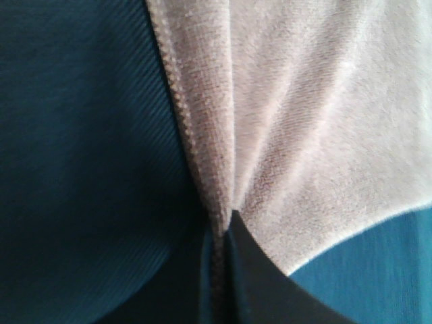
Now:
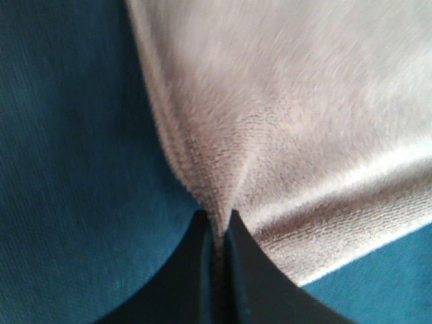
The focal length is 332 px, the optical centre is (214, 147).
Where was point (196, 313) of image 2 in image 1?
on the gripper
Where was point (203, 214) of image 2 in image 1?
on the gripper
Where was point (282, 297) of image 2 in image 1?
on the gripper
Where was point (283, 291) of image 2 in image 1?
on the gripper
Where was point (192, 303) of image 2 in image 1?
on the gripper
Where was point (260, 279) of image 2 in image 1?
on the gripper
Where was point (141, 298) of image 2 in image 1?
on the gripper
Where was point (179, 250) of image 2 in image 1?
on the gripper
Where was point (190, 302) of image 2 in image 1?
on the gripper
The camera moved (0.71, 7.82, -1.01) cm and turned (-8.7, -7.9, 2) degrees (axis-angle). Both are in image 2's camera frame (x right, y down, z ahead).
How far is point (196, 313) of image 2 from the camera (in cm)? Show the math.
Same point in image 1: it moves with the camera, so can't triangulate
Estimated depth ≈ 6.1 cm
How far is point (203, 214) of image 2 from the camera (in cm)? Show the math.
Same point in image 1: it moves with the camera, so can't triangulate
Estimated depth ≈ 11.1 cm
